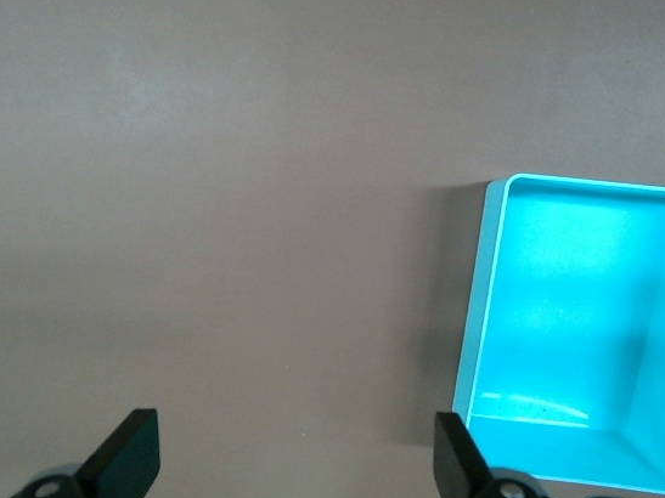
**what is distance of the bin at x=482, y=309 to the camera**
Approx. 495 mm

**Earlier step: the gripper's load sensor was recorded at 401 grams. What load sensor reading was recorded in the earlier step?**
The load sensor reading recorded in the earlier step was 401 grams.

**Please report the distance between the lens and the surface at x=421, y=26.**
Approx. 515 mm

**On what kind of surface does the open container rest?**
The open container rests on a plain, greyish-brown surface.

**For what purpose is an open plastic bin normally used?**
An open plastic bin is normally used to hold or store items.

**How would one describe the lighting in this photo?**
Somewhat dim, with soft shadows and reflections.

